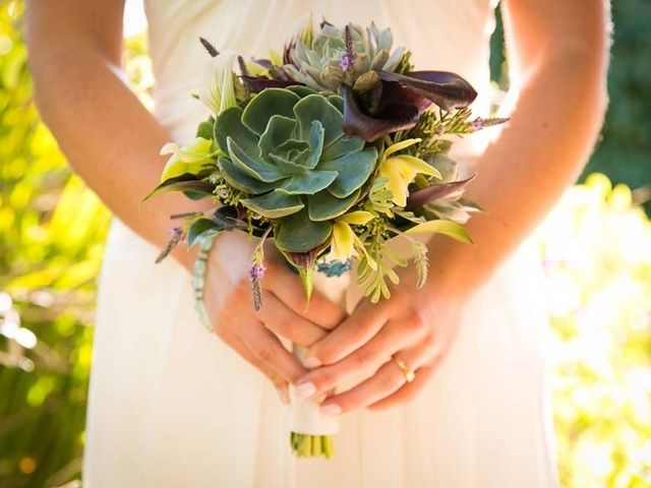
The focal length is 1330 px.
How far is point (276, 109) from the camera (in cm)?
91.7
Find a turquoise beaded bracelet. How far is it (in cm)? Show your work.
Location: (201, 282)
Edge pixels: (204, 238), (205, 327)
Apparent size = sqrt((205 - 204)^2 + (327 - 238)^2) = 89 px
Real size ≈ 7.0 cm
Depth = focal length * real size / apparent size = 1330 * 7.0 / 89 = 104.6 cm
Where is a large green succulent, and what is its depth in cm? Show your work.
Location: (294, 162)
Edge pixels: (253, 99), (331, 231)
Apparent size = sqrt((331 - 253)^2 + (231 - 99)^2) = 153 px
Real size ≈ 10.4 cm
Depth = focal length * real size / apparent size = 1330 * 10.4 / 153 = 90.4 cm
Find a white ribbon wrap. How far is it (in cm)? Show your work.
Location: (309, 407)
Edge pixels: (307, 433), (332, 277)
Apparent size = sqrt((332 - 307)^2 + (433 - 277)^2) = 158 px
Real size ≈ 12.4 cm
Depth = focal length * real size / apparent size = 1330 * 12.4 / 158 = 104.4 cm
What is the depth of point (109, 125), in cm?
107.3
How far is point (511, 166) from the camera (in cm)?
107.0
